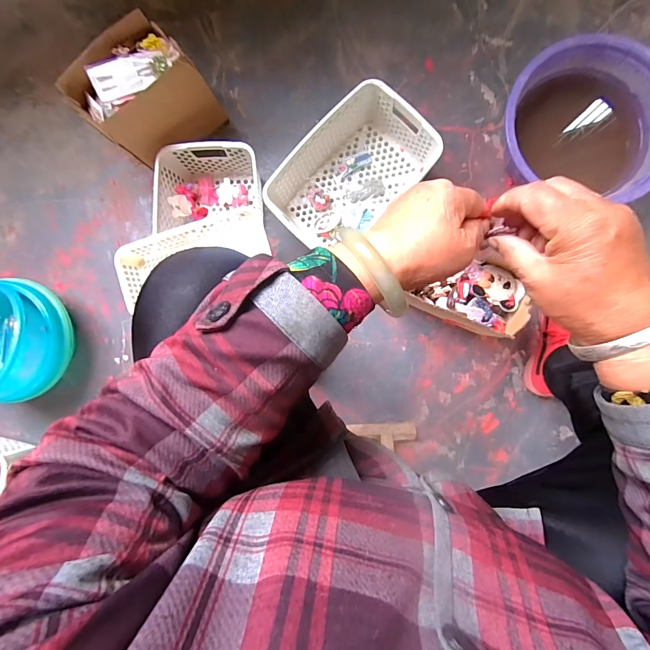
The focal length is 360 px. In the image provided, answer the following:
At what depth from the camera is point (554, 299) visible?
0.744 feet

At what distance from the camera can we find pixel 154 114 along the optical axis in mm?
657

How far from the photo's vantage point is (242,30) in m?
0.769

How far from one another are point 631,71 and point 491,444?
73.3 cm

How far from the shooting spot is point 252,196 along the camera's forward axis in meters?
0.760

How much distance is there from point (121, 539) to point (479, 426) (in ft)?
2.242

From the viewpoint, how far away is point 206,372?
0.744 ft

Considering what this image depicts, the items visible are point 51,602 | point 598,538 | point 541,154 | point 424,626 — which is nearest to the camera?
point 51,602

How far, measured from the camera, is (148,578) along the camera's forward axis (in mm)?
167

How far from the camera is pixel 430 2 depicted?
29.10 inches

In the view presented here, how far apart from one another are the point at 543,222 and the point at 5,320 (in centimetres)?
90.3

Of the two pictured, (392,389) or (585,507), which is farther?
(392,389)

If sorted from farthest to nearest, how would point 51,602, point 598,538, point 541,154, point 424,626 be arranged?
point 541,154 > point 598,538 > point 424,626 > point 51,602

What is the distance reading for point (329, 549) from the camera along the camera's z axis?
194mm

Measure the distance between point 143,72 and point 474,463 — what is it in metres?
0.926

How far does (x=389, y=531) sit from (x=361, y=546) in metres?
0.023

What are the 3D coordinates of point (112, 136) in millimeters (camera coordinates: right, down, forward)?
(-374, -334, 651)

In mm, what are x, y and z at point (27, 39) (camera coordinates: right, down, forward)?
(-645, -621, 805)

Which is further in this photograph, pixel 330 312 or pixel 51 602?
pixel 330 312

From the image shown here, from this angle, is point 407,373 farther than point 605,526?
Yes

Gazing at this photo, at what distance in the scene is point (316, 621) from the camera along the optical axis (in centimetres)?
15.8

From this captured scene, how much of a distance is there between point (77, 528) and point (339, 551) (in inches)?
5.04

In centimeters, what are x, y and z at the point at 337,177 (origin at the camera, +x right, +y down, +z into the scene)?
(2.6, -29.9, 73.0)
